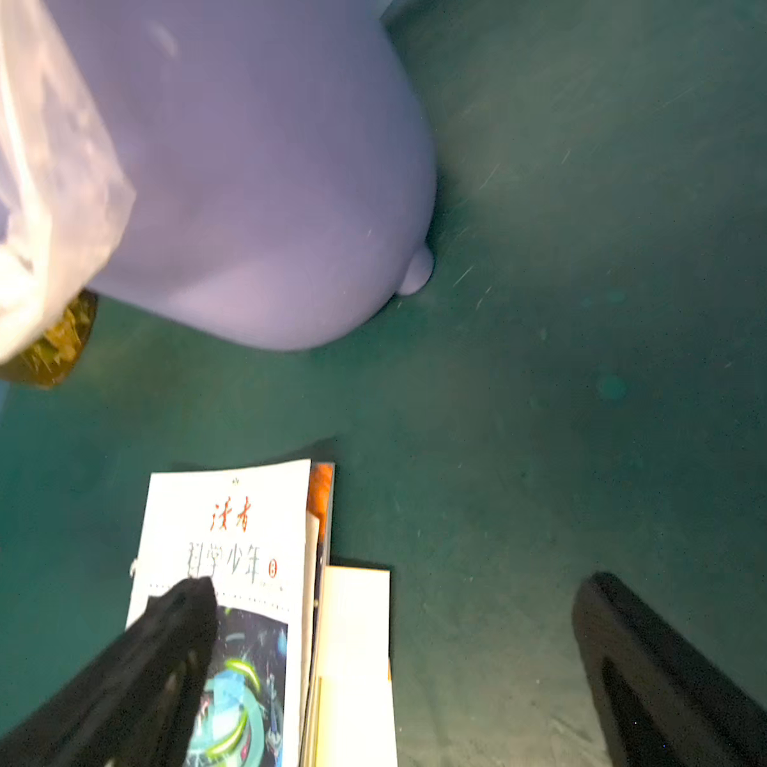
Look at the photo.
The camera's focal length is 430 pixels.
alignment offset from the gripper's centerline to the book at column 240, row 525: left 11 cm, then down 15 cm
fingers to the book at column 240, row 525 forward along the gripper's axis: 17 cm
